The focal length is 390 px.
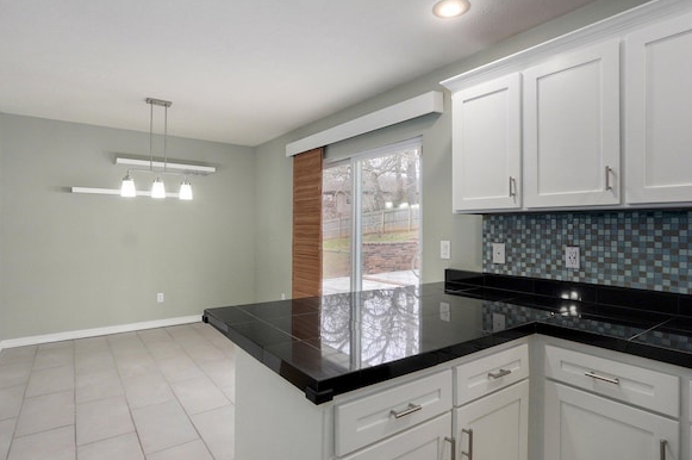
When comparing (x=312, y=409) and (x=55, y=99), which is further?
(x=55, y=99)

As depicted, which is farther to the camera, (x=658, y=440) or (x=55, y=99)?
(x=55, y=99)

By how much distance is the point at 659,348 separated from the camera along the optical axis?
1.28 metres

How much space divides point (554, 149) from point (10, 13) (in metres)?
2.95

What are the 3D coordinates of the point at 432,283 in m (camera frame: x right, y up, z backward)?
(0.61, -0.37, -2.76)

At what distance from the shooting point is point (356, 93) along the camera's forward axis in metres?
3.37

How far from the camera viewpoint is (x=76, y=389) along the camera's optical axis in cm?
303

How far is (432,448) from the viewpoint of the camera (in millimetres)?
1265

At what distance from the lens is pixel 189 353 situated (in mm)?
3910

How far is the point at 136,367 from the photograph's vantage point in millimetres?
3502

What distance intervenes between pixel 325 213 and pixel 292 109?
1110 millimetres

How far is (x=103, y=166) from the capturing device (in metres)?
4.49

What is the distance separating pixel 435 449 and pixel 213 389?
7.60 feet

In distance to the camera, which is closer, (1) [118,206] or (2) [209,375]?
(2) [209,375]

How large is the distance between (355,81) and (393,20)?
93cm

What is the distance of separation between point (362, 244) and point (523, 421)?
2.34 meters

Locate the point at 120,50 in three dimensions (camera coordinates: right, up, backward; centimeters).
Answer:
(-148, 118, -255)

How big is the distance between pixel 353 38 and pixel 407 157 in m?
1.11

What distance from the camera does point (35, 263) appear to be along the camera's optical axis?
4139mm

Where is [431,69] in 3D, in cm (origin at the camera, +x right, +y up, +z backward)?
(62, 116, -285)

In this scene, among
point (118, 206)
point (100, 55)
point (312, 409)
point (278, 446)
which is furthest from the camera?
point (118, 206)

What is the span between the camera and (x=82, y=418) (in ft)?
8.43

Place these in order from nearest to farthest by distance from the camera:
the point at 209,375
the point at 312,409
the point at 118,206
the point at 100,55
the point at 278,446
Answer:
the point at 312,409, the point at 278,446, the point at 100,55, the point at 209,375, the point at 118,206
